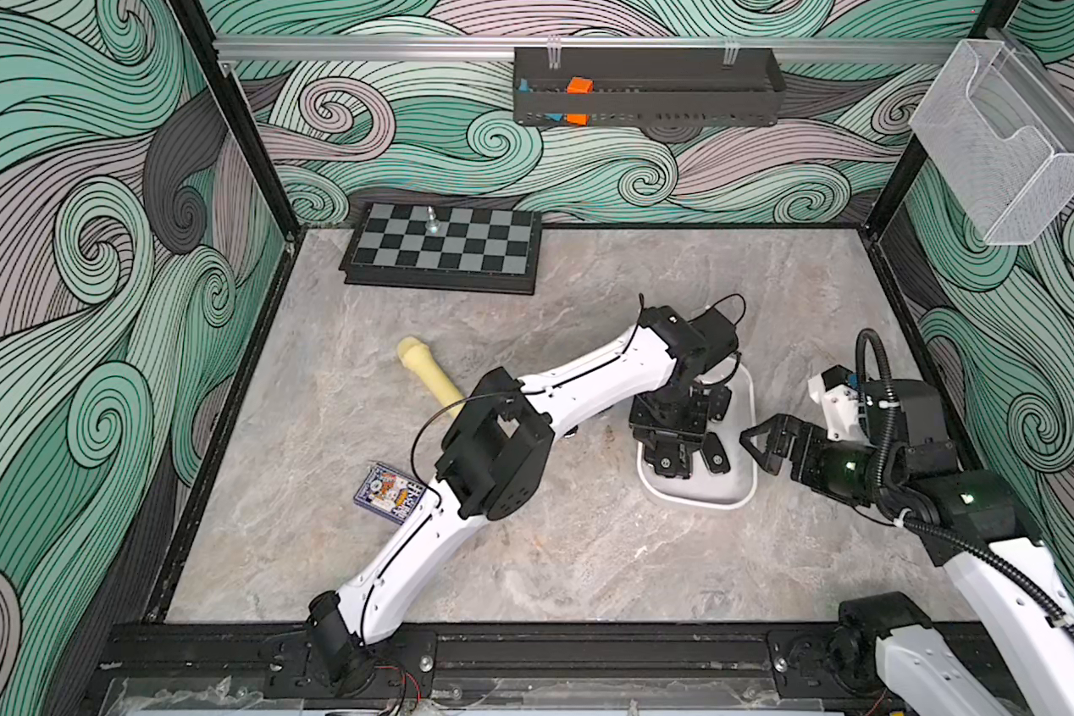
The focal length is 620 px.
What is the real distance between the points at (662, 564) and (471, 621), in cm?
26.1
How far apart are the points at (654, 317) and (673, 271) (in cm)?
46.6
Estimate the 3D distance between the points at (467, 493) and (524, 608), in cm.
29.4
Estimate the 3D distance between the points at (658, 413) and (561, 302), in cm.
36.8
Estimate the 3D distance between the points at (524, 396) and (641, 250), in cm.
67.2
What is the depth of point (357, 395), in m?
1.00
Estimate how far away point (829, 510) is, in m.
0.88
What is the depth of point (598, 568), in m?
0.82
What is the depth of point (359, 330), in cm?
107.6
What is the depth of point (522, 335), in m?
1.07
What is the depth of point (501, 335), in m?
1.07
